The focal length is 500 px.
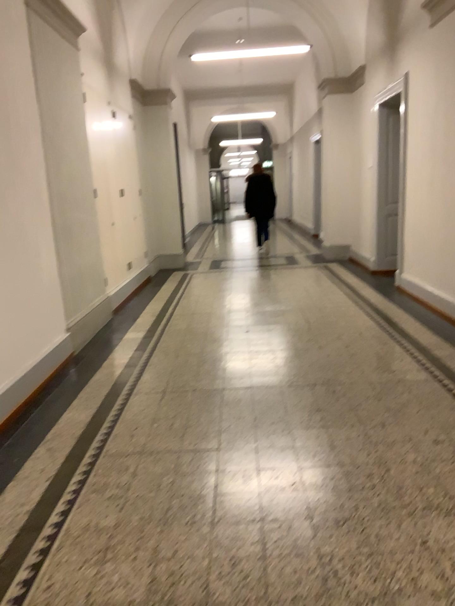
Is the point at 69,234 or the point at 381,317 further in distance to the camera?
the point at 381,317

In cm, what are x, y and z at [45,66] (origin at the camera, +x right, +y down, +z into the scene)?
(-144, -182, 400)

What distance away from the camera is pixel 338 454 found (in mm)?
2518

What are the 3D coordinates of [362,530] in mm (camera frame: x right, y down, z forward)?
(529, 910, 1960)

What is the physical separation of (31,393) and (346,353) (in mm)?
2331

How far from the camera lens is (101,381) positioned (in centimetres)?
368

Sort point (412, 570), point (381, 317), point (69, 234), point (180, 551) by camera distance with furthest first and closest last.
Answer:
point (381, 317) > point (69, 234) > point (180, 551) > point (412, 570)

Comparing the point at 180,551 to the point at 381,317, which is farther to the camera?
the point at 381,317

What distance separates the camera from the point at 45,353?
3787 mm

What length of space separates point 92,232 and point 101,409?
2.31 m

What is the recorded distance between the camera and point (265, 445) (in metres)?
2.64

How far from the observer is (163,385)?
11.6 feet

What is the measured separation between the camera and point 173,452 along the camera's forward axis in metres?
2.63

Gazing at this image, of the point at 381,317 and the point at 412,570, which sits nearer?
the point at 412,570

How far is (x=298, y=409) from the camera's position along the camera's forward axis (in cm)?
304

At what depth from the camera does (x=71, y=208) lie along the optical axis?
455cm

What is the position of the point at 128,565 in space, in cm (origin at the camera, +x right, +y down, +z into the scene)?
(-36, 98, 183)

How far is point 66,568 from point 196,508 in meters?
0.56

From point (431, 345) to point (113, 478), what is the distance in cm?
273

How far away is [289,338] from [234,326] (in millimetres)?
654

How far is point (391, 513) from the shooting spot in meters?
2.04

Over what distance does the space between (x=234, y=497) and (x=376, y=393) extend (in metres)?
1.38

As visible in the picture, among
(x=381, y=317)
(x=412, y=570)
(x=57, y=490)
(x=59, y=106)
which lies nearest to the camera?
(x=412, y=570)
